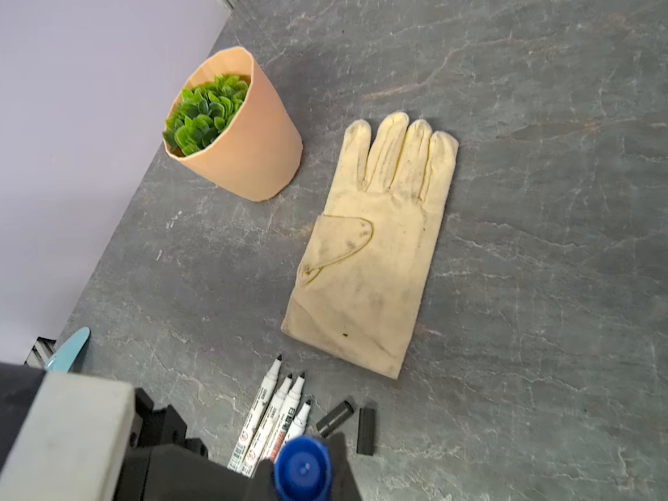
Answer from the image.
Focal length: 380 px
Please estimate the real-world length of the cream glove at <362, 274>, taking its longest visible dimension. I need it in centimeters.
Looks like 23.3 centimetres.

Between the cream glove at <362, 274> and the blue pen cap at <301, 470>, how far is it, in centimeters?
Roughly 29.8 centimetres in a straight line.

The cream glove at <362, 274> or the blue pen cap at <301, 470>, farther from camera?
That would be the cream glove.

